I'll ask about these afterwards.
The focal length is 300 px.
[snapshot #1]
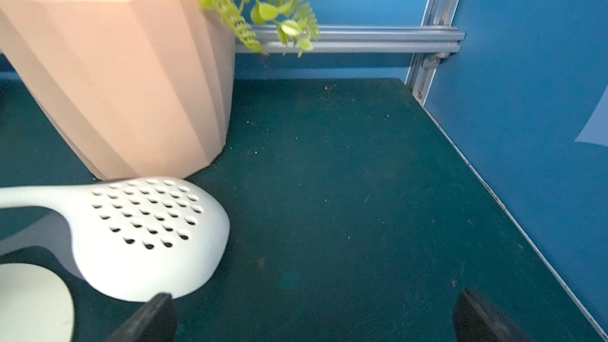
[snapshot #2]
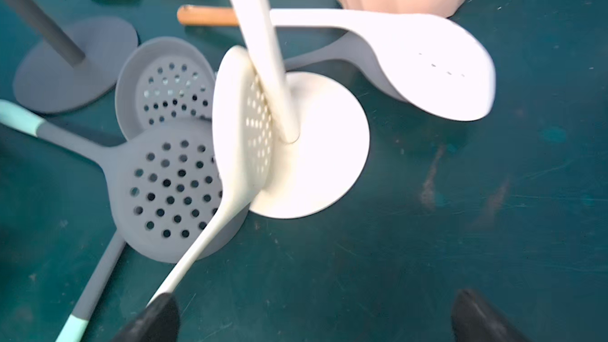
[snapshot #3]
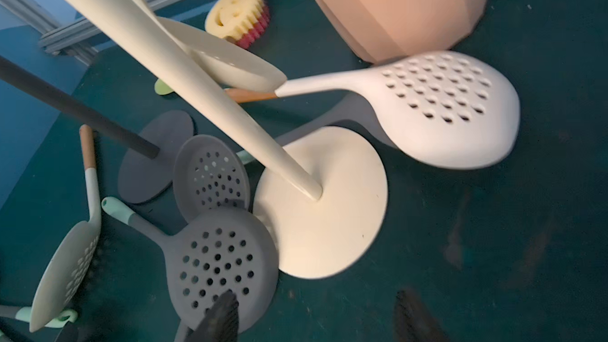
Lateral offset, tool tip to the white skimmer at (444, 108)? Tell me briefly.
Roughly 9.8 cm to the right.
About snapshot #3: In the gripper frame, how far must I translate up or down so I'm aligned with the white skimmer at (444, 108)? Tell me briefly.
Move 0.4 cm up.
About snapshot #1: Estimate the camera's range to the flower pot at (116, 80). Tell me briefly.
Its depth is about 22.8 cm.
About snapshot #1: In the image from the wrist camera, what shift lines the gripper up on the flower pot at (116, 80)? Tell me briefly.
14.9 cm to the left and 2.2 cm up.
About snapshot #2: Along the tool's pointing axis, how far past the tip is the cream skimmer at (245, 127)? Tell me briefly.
Roughly 11.6 cm.
